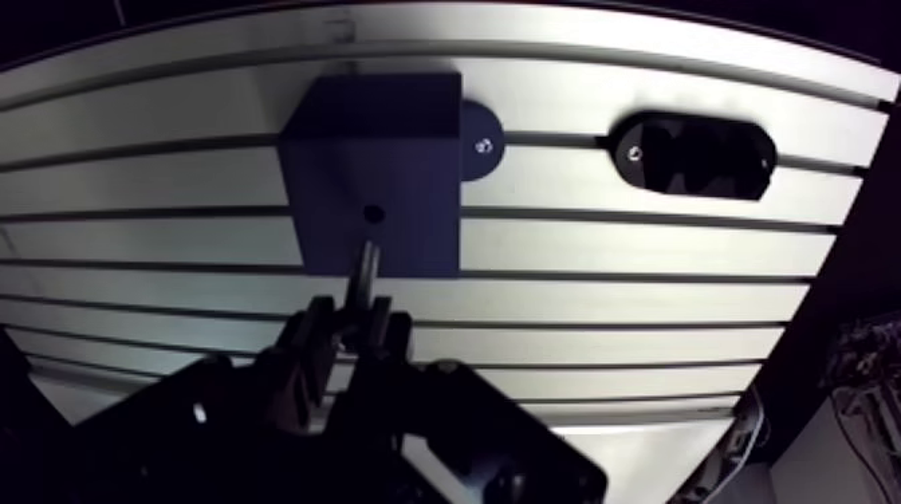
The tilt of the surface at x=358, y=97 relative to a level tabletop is 89°.
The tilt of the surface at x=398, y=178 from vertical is 90°.
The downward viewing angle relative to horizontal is 49°.
